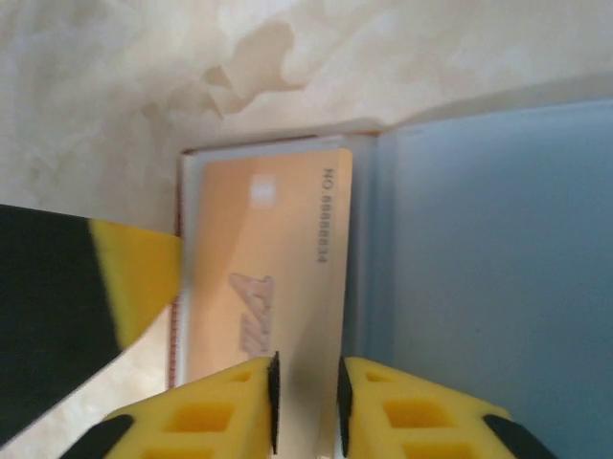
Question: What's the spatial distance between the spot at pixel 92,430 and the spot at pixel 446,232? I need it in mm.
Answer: 85 millimeters

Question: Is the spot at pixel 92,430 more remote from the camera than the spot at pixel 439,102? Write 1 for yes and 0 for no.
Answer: 0

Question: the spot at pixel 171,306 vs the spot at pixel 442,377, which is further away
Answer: The spot at pixel 171,306

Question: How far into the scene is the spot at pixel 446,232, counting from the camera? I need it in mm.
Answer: 96 millimeters

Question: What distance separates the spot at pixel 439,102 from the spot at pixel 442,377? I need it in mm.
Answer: 71 millimeters

